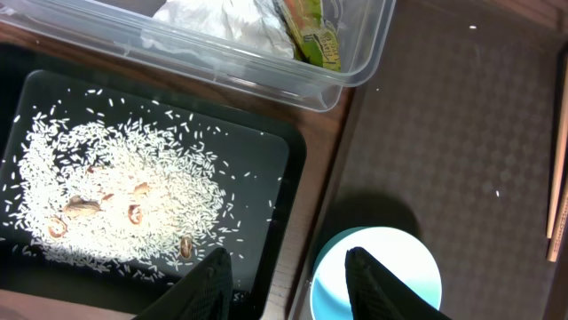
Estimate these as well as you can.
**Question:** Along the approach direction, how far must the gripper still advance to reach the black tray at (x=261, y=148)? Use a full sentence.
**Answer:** The axial distance from the jaws to the black tray at (x=261, y=148) is 19.0 cm.

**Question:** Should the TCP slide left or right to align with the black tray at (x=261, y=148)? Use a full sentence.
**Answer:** The side of the gripper that the black tray at (x=261, y=148) is on is the left.

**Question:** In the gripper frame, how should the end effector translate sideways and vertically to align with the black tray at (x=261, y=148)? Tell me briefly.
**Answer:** Shift 2.4 cm left and 4.2 cm down.

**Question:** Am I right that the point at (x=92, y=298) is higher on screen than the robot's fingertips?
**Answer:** No.

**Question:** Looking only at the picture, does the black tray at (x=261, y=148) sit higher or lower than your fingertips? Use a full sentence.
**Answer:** The black tray at (x=261, y=148) is higher in the picture.

